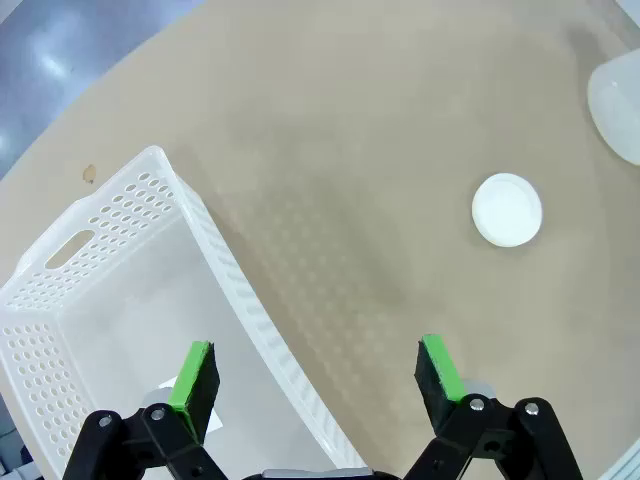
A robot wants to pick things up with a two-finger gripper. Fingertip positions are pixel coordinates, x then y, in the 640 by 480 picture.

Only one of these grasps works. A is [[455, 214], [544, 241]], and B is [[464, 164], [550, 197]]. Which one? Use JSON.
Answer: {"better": "A", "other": "slips"}

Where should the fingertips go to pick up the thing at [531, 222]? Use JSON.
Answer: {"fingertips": [[480, 167], [528, 256]]}

